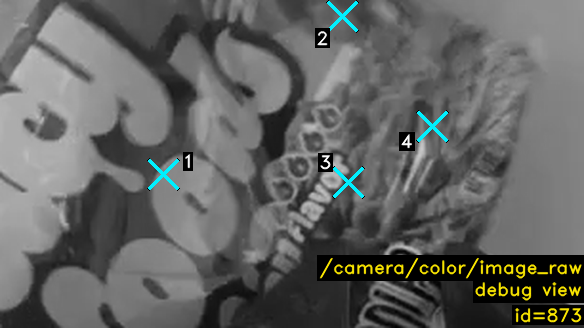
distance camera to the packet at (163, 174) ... 10 centimetres
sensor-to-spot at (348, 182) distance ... 11 centimetres
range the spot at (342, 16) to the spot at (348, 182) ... 3 centimetres
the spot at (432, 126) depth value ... 11 centimetres
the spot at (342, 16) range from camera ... 11 centimetres
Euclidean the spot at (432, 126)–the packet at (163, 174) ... 5 centimetres
